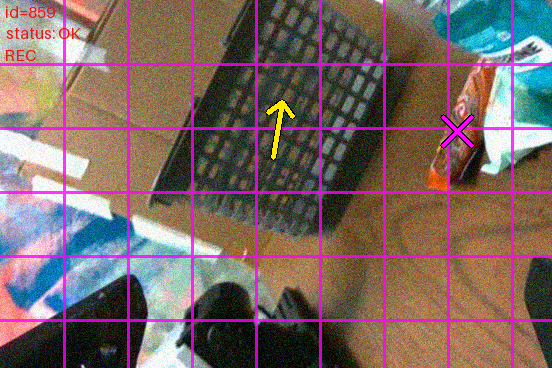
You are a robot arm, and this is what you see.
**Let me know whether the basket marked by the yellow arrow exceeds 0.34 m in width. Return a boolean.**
false

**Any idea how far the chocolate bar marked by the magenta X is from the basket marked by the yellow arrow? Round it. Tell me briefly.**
Looks like 0.27 m.

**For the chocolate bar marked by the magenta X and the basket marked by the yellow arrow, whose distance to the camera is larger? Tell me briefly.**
I'd go with the basket.

